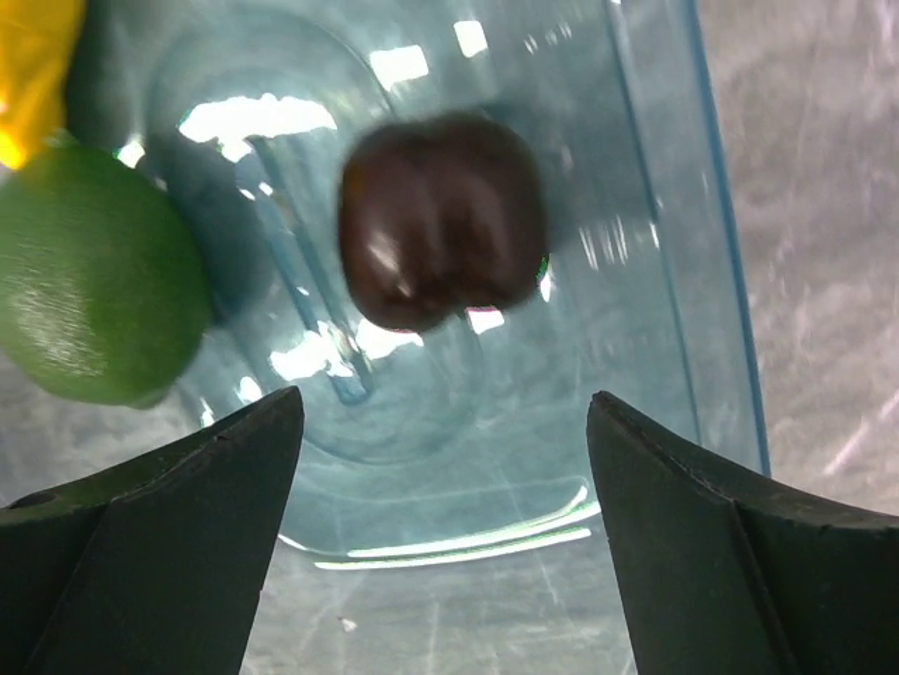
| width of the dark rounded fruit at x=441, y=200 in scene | 0.058 m |
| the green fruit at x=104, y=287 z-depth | 0.164 m |
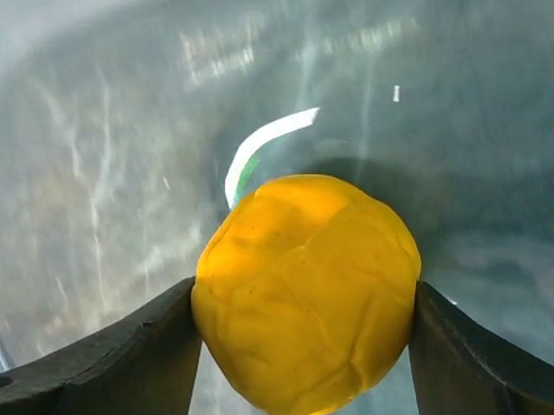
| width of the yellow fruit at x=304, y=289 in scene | 0.057 m |
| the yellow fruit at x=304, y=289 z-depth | 0.122 m |
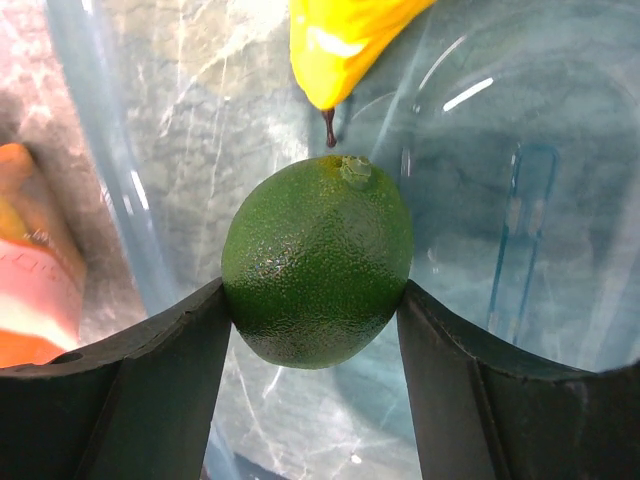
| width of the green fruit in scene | 0.060 m |
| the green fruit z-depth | 0.109 m |
